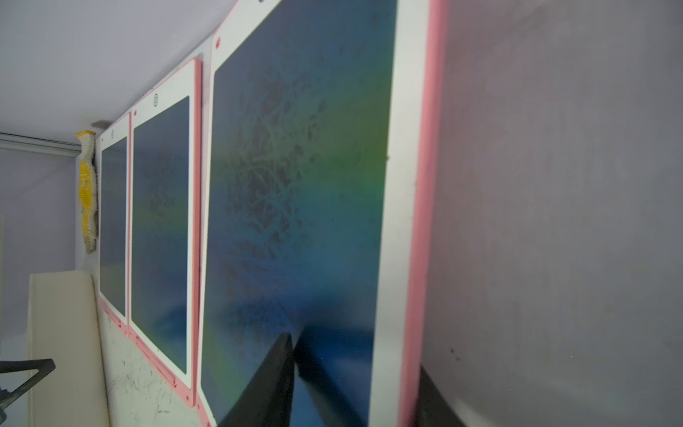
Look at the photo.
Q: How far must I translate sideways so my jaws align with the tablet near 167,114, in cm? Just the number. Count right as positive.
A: -16.5
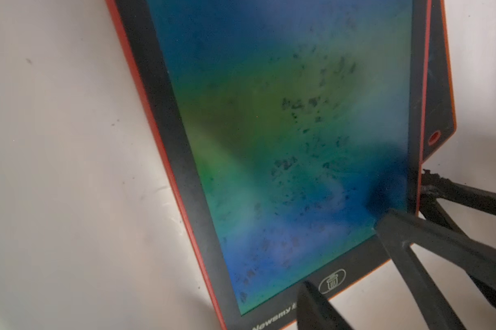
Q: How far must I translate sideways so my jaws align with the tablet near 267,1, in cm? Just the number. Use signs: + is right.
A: 2.2
